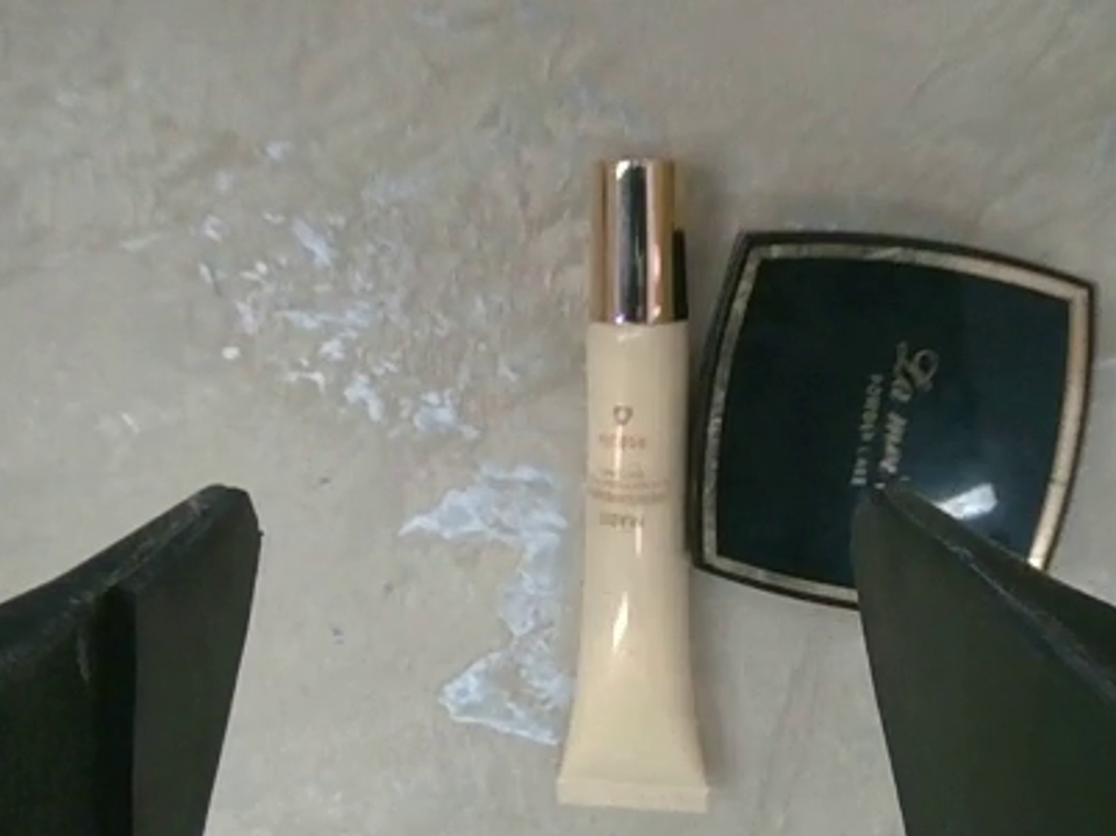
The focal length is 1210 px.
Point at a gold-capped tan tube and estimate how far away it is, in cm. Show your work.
Pixel: (628, 756)
Edge pixels: (632, 159), (632, 806)
Size in the image = 806 − 159 = 647 px
Actual size ≈ 12.4 cm
Distance from the camera = focal length × actual size ÷ size in the image = 1210 × 12.4 ÷ 647 = 23.2 cm
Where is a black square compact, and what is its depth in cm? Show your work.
Pixel: (900, 348)
Edge pixels: (695, 396), (1077, 450)
Size in the image = √((1077 − 695)² + (450 − 396)²) = 386 px
Actual size ≈ 6.7 cm
Distance from the camera = focal length × actual size ÷ size in the image = 1210 × 6.7 ÷ 386 = 21.0 cm
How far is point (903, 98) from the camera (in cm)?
22.0
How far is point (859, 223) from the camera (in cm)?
22.4
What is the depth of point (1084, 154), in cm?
21.9
